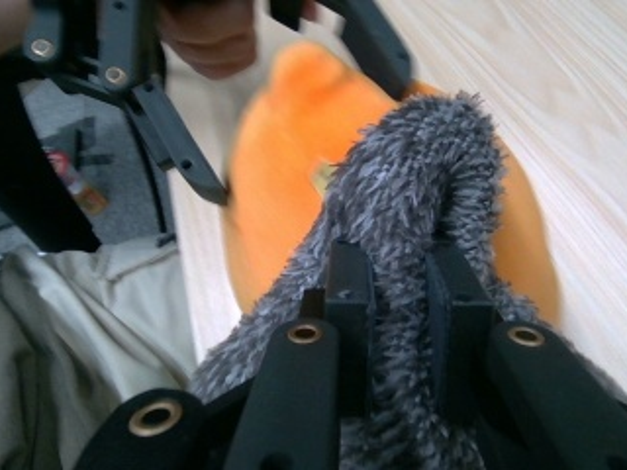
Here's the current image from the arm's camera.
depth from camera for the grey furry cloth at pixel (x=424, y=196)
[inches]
3.5 inches
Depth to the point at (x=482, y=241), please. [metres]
0.094 metres
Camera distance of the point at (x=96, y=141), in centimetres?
135.6 centimetres
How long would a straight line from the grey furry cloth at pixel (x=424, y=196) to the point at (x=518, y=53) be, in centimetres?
24.5 centimetres
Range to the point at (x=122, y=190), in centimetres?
122.9 centimetres
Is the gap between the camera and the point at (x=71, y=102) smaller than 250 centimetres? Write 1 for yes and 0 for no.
1
